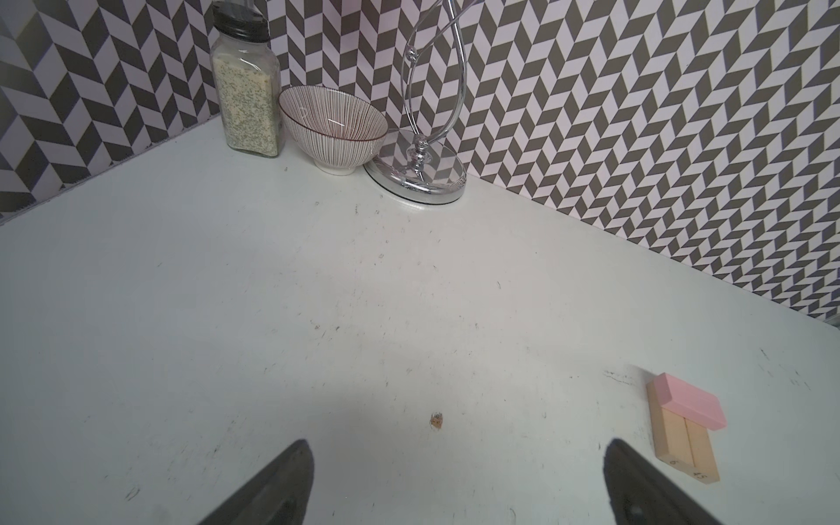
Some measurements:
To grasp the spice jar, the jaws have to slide left.
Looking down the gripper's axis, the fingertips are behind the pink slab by 14.0cm.
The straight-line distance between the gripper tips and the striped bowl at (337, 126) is 40.5cm.
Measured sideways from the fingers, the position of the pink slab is 22.9cm right.
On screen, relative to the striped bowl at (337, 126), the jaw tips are lower.
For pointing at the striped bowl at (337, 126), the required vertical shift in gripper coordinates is up.
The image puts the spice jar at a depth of 27.6cm.
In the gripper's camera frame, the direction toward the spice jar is up.
